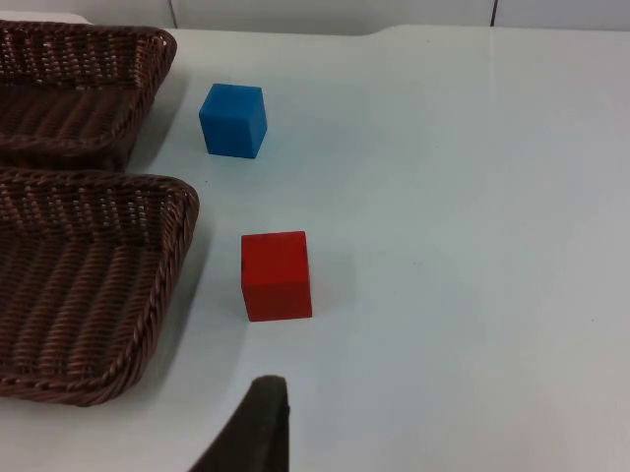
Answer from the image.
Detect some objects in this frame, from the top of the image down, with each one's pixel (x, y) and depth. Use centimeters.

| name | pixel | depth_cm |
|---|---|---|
| brown wicker basket | [73, 96] | 64.5 |
| blue cube | [232, 118] | 55.5 |
| brown wicker basket | [91, 262] | 49.7 |
| red cube | [275, 271] | 43.5 |

